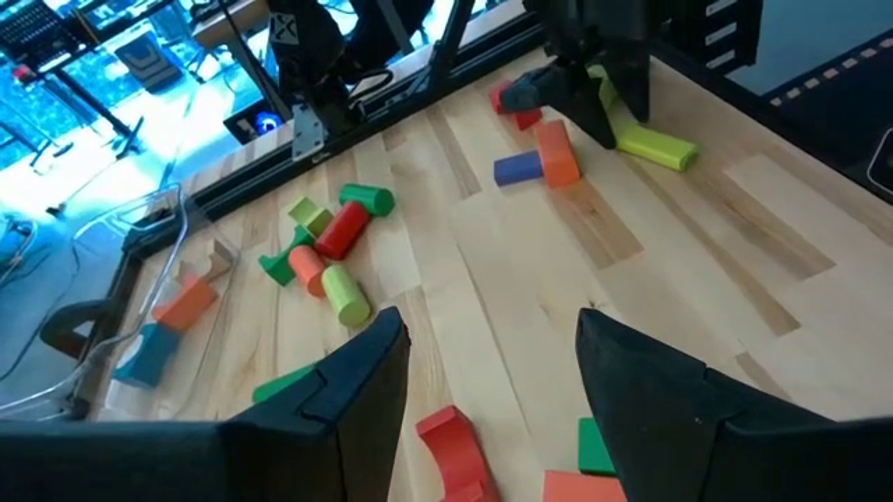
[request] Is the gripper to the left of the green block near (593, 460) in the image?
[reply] yes
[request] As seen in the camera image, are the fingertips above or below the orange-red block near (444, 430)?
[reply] above
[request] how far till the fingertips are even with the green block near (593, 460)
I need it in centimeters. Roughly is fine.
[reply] 10 cm
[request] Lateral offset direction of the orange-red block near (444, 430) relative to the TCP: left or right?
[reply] left
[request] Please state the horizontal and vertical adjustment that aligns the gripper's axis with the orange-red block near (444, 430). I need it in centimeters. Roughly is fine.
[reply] left by 1 cm, down by 15 cm
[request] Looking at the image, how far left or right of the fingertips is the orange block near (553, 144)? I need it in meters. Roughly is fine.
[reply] right by 0.08 m
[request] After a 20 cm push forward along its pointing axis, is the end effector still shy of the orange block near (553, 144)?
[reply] yes
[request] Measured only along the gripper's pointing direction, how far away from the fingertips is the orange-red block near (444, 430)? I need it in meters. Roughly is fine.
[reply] 0.14 m
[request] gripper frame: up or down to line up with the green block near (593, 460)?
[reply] down
